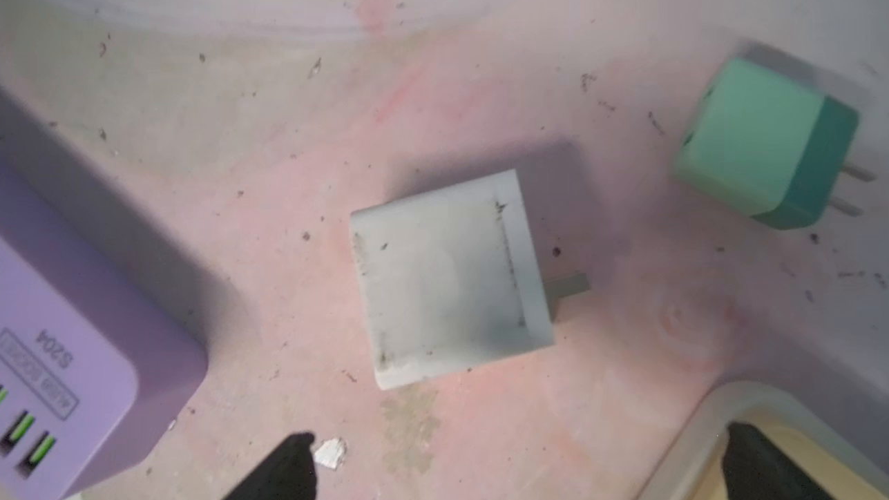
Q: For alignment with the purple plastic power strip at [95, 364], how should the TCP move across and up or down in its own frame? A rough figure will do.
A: Go 13 centimeters to the left and 3 centimeters down.
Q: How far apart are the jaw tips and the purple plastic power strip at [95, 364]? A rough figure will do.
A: Distance is 14 centimeters.
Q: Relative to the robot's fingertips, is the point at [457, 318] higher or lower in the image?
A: In the image, the point at [457, 318] appears higher than the robot's fingertips.
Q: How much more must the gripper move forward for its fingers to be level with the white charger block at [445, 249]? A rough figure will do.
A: Approx. 6 centimeters.
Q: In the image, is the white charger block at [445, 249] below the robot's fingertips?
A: No.
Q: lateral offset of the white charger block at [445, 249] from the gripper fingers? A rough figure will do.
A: Just about 2 centimeters to the left.
